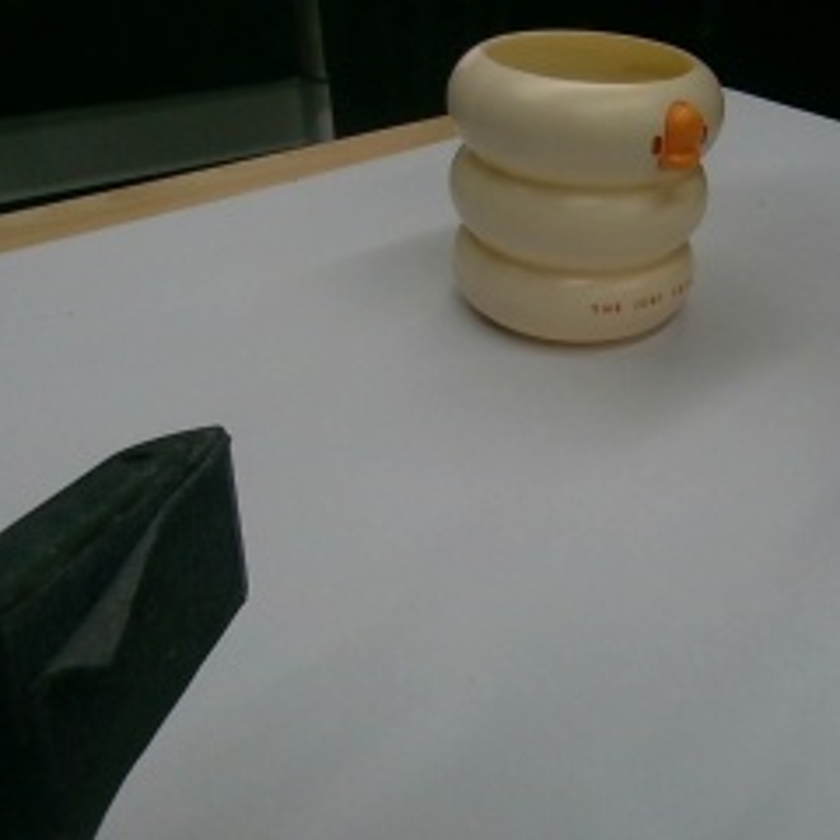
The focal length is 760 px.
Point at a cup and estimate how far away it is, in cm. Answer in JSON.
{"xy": [582, 110], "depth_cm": 24.8}
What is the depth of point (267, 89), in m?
1.649
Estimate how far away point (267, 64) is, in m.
1.627
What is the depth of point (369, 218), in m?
0.400
